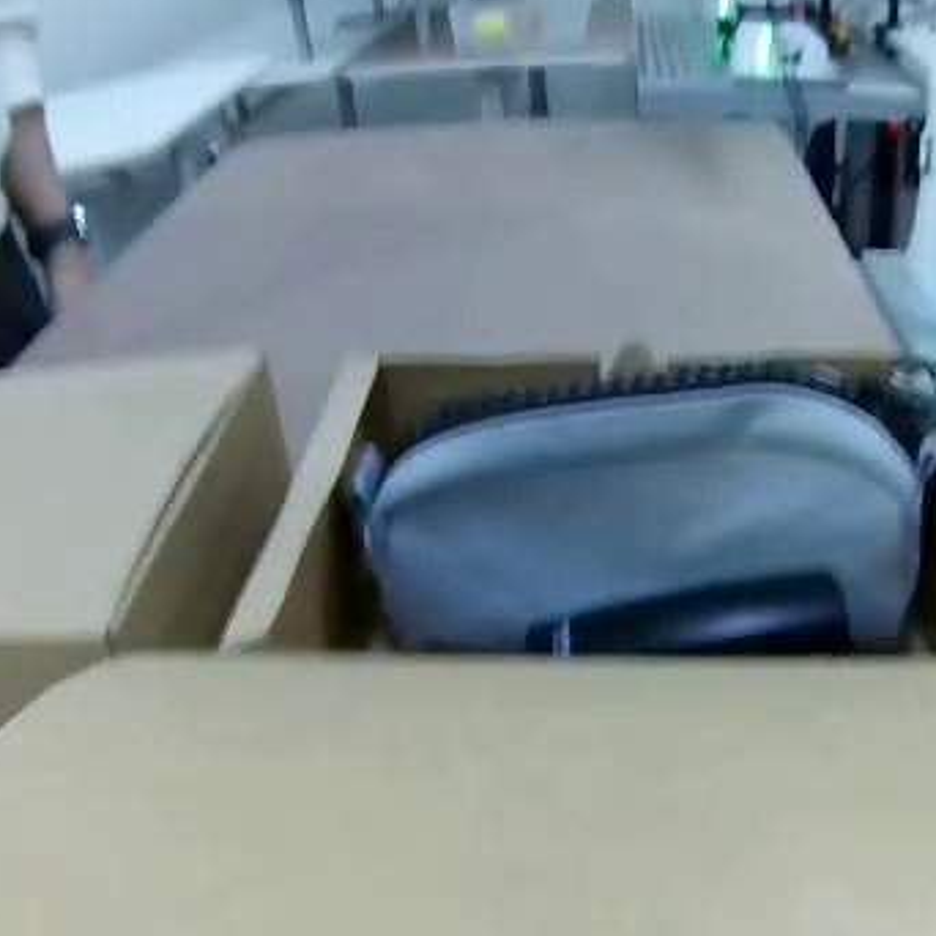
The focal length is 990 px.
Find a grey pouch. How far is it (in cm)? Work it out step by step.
Pixel: (537, 507)
Edge pixels: (357, 511), (920, 503)
Span in pixels = √((920 - 357)² + (511 - 503)²) = 563 px
True span ≈ 20.3 cm
Distance from the camera = focal length × true span / span in pixels = 990 × 20.3 / 563 = 35.7 cm
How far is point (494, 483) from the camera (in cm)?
34.8
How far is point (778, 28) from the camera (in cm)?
162.8
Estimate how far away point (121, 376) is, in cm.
40.6
